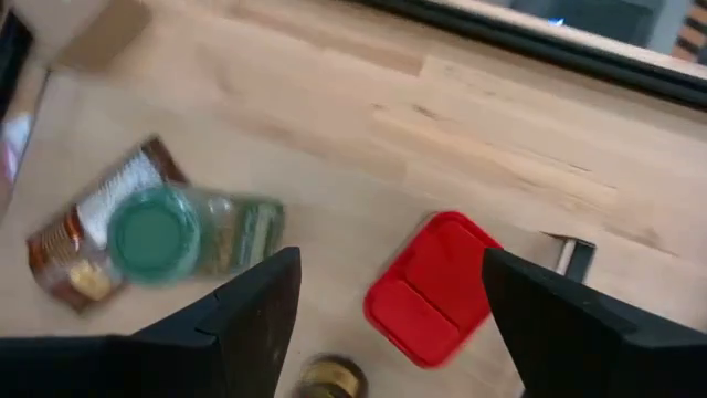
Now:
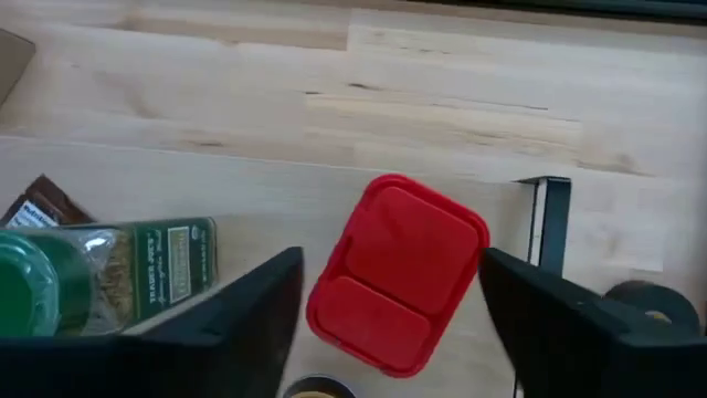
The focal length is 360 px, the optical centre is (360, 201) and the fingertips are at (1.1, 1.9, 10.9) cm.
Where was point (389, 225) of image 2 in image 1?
[445, 249]
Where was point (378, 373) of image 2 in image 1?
[408, 361]
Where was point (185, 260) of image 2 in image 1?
[263, 234]
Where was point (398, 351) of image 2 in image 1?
[429, 347]
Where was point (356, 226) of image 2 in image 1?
[419, 244]
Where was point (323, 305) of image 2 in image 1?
[379, 299]
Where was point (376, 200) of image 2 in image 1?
[439, 228]
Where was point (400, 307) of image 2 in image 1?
[438, 314]
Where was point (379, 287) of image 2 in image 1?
[425, 295]
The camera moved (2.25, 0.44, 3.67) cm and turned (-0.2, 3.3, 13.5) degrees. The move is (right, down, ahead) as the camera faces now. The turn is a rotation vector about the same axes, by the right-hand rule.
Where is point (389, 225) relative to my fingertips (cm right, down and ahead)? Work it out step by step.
In image 1: (445, 249)
Lens distortion: small
With the camera's turn undone = (445, 249) rotated by (0.2, -3.3, -13.5) degrees = (432, 229)
Shift in x = 432 − 389 = 43 px
Pixels from centre = 432 − 360 = 72 px
Depth = (focal length × move right − pixels from centre × move ahead) ÷ shift = (360 × 2.25 − 72 × 3.67) ÷ 43 = (810 − 264.24) ÷ 43 = 545.76 ÷ 43 = 12.7 cm
Right of the camera = (x − centre x) × depth ÷ focal length = (389 − 360) × 12.7 ÷ 360 = 1.0 cm
Down from the camera = (y − centre y) × depth ÷ focal length = (225 − 201) × 12.7 ÷ 360 = 0.8 cm
Offset = (right, down, depth) − fingertips = (1.0, 0.8, 12.7) − (1.1, 1.9, 10.9) = (-0.1, -1.1, 1.8) cm
If I closed now, would that point be between the fingertips? no
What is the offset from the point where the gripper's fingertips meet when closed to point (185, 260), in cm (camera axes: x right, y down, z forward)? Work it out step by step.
In image 1: (263, 234)
Lens distortion: small
With the camera's turn undone = (263, 234) rotated by (0.2, -3.3, -13.5) degrees = (251, 258)
Shift in x = 251 − 185 = 66 px
Pixels from centre = 251 − 360 = -109 px
Depth = (focal length × move right − pixels from centre × move ahead) ÷ shift = (360 × 2.25 − (-109) × 3.67) ÷ 66 = (810 − (-400.03)) ÷ 66 = 1210.03 ÷ 66 = 18.3 cm
Right of the camera = (x − centre x) × depth ÷ focal length = (185 − 360) × 18.3 ÷ 360 = -8.9 cm
Down from the camera = (y − centre y) × depth ÷ focal length = (260 − 201) × 18.3 ÷ 360 = 3.0 cm
Offset = (right, down, depth) − fingertips = (-8.9, 3.0, 18.3) − (1.1, 1.9, 10.9) = (-10.0, 1.1, 7.4) cm
If I closed now, would that point be between the fingertips? no
